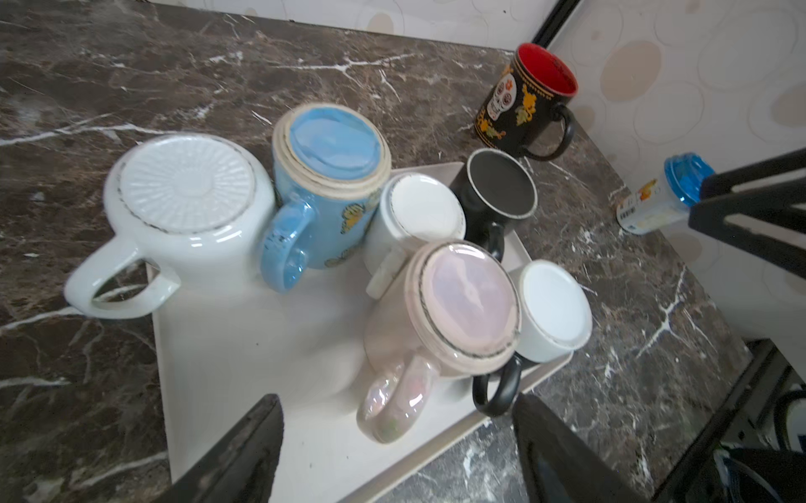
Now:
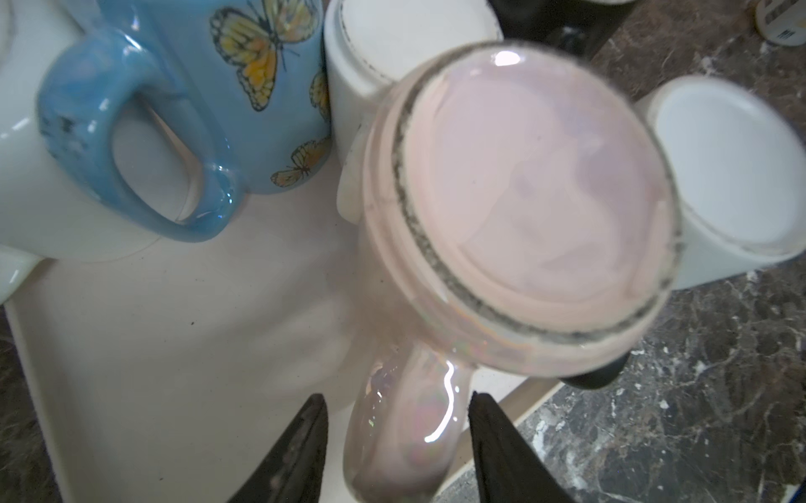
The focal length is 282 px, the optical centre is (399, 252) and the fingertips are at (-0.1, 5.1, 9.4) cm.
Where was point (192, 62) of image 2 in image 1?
[328, 215]
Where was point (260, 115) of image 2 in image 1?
[341, 235]
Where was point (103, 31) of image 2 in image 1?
[298, 201]
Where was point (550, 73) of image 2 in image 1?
[480, 258]
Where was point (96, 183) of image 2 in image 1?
[274, 261]
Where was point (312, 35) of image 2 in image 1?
[376, 206]
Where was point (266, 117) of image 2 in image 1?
[342, 236]
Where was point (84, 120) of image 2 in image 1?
[287, 237]
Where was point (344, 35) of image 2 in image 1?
[391, 208]
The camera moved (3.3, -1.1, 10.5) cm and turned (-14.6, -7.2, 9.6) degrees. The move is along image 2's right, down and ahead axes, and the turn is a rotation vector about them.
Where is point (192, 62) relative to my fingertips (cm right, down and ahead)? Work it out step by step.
Match in image 1: (328, 215)
Lens distortion: small
With the camera's turn undone = (328, 215) rotated by (14.6, 7.2, -9.6) degrees = (350, 150)
Shift in x = 350 - 192 = 158 px
Pixels from centre = 350 - 399 = -49 px
Depth = (focal length · move right - pixels from centre · move ahead) / shift = (282 · 3.3 - (-49) · 10.5) / 158 = (930.6 - (-514.5)) / 158 = 1445.1 / 158 = 9.1 cm
Right of the camera ≈ -6.7 cm
Down from the camera ≈ -5.8 cm
From the fingertips = (right, down, depth) - fingertips = (-6.7, -5.8, 9.1) - (-0.1, 5.1, 9.4) = (-6.6, -10.9, -0.3) cm
Would closing now pinch that exact spot? no
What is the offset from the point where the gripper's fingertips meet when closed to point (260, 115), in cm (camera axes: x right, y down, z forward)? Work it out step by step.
Match in image 1: (341, 235)
Lens distortion: small
With the camera's turn undone = (341, 235) rotated by (14.6, 7.2, -9.6) degrees = (367, 169)
Shift in x = 367 - 260 = 107 px
Pixels from centre = 367 - 399 = -32 px
Depth = (focal length · move right - pixels from centre · move ahead) / shift = (282 · 3.3 - (-32) · 10.5) / 107 = (930.6 - (-336)) / 107 = 1266.6 / 107 = 11.8 cm
Right of the camera ≈ -5.9 cm
Down from the camera ≈ -5.4 cm
From the fingertips = (right, down, depth) - fingertips = (-5.9, -5.4, 11.8) - (-0.1, 5.1, 9.4) = (-5.8, -10.5, 2.4) cm
Would closing now pinch that exact spot? no
